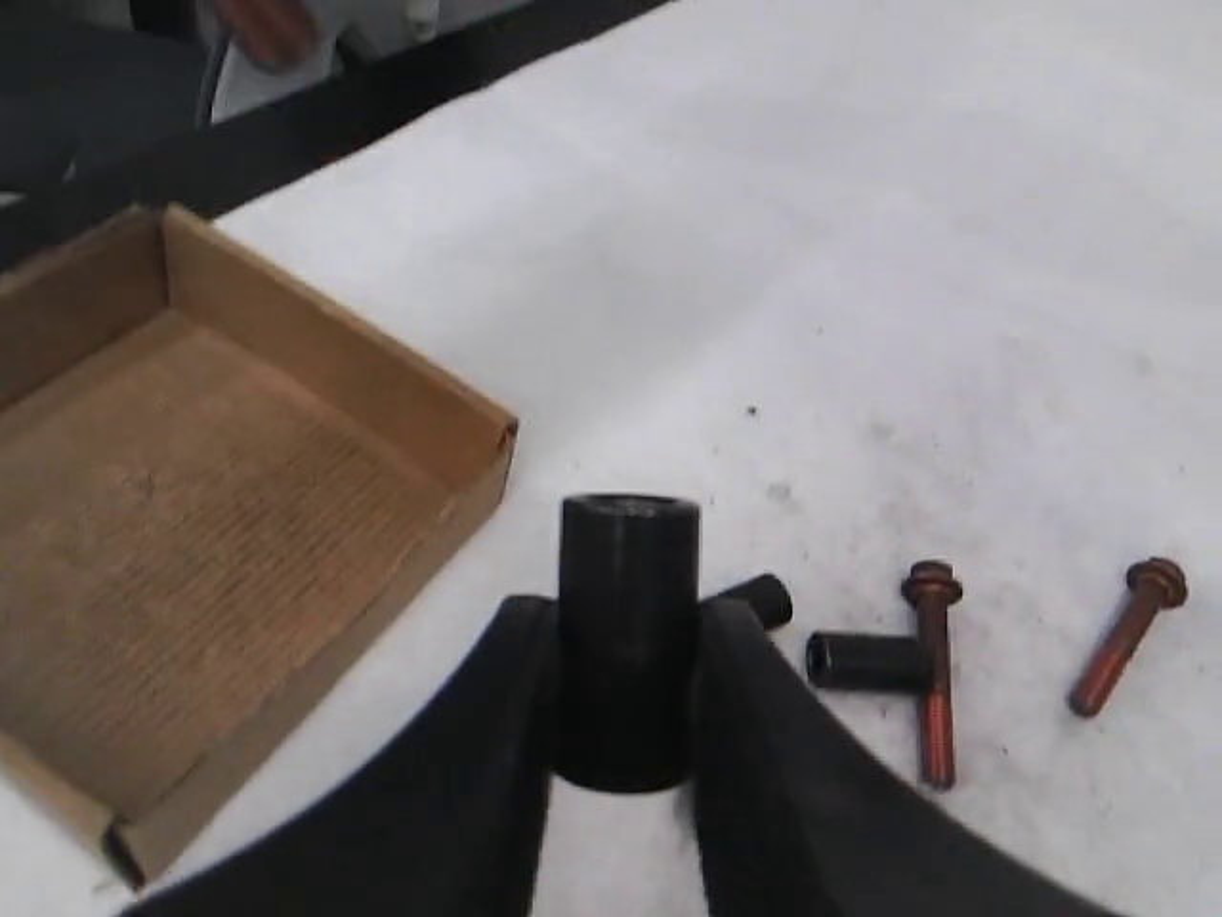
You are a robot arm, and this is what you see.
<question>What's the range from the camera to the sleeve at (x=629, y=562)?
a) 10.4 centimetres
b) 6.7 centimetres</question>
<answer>a</answer>
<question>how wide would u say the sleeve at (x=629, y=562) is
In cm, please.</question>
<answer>1.5 centimetres</answer>
